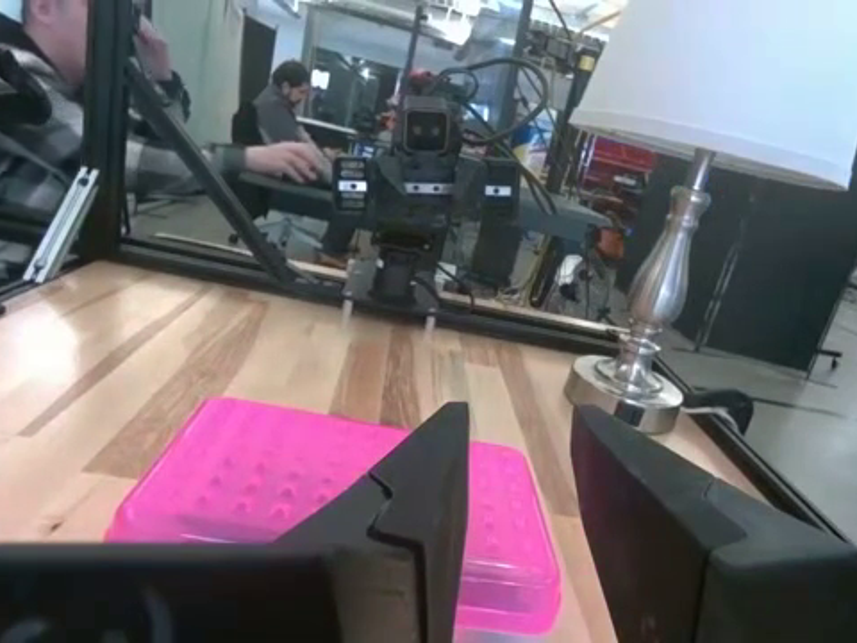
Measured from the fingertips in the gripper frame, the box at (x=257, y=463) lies 12 cm to the left, 12 cm down and 16 cm forward.
